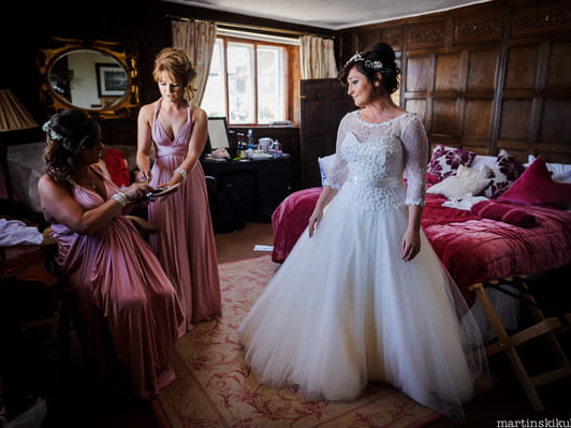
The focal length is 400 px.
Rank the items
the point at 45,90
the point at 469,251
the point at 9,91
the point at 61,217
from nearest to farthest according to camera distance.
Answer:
the point at 61,217 → the point at 469,251 → the point at 9,91 → the point at 45,90

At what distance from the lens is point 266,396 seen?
6.83 feet

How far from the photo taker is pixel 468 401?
2.00 m

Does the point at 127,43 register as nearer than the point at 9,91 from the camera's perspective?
No

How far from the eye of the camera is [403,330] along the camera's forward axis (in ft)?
6.26

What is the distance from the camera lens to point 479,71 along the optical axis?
4.73 m

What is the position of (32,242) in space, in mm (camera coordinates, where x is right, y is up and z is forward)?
(-1478, -169, 2381)

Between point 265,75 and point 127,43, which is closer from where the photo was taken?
point 127,43

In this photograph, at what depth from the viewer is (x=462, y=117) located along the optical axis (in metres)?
4.95

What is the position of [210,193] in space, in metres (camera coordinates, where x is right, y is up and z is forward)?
(-0.90, 0.25, 4.91)

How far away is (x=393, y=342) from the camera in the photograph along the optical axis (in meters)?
1.92

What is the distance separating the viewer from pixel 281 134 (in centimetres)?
615

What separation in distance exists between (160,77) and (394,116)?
143 cm

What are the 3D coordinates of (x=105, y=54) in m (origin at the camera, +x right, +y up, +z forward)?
(-1.93, 1.72, 4.36)

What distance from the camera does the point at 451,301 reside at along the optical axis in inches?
80.8

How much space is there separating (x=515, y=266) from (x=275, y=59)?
4.82m

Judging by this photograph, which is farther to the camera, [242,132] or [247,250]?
[242,132]

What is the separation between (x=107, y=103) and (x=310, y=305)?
3565 mm

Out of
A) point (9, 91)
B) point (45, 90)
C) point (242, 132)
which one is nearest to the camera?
point (9, 91)

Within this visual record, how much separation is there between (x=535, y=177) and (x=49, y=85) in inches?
184

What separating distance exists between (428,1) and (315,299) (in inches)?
165

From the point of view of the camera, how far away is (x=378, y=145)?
6.52 feet

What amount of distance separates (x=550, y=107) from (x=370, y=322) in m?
3.58
